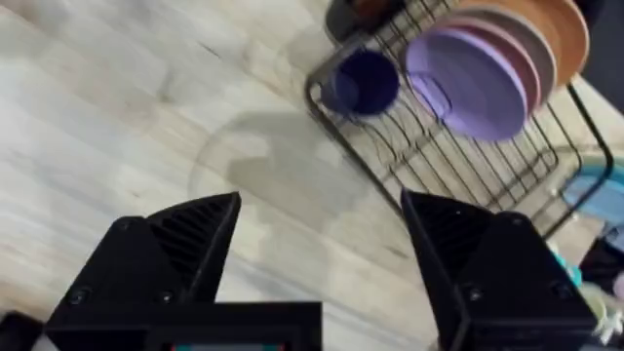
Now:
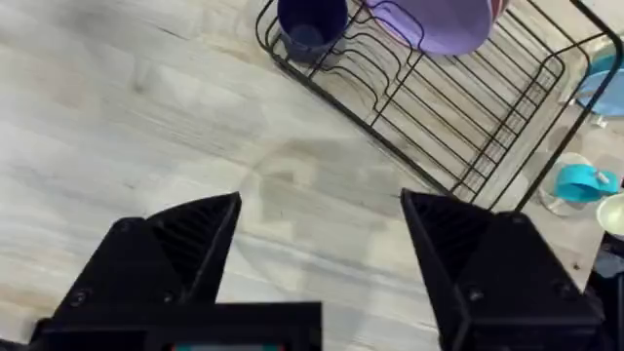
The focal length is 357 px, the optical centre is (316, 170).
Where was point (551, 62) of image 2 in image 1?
[547, 155]
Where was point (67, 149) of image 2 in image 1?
[77, 145]
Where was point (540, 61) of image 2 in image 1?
[538, 152]
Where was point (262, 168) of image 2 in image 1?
[271, 200]
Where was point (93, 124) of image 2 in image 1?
[110, 124]
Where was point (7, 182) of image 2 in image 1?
[3, 167]
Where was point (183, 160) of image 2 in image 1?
[195, 178]
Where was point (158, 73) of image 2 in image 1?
[188, 87]
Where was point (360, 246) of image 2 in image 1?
[345, 289]
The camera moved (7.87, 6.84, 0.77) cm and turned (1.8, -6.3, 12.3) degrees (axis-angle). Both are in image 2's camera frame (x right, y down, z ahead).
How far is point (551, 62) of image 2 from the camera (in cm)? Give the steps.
In image 1: (547, 155)
Lens distortion: small
Corrected for the turn = (547, 155) rotated by (-1.8, 6.3, -12.3) degrees = (598, 108)
Disparity in x = 598 - 551 = 47 px
Pixels from centre = 598 - 316 = 282 px
Depth = (focal length * move right - pixels from centre * move ahead) / disparity = (357 * 7.87 - 282 * 0.77) / 47 = (2809.59 - 217.14) / 47 = 2592.45 / 47 = 55.2 cm
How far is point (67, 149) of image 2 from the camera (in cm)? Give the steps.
In image 1: (77, 145)
Lens distortion: small
Corrected for the turn = (77, 145) rotated by (-1.8, 6.3, -12.3) degrees = (131, 202)
Disparity in x = 131 - 67 = 64 px
Pixels from centre = 131 - 316 = -185 px
Depth = (focal length * move right - pixels from centre * move ahead) / disparity = (357 * 7.87 - (-185) * 0.77) / 64 = (2809.59 - (-142.45)) / 64 = 2952.04 / 64 = 46.1 cm
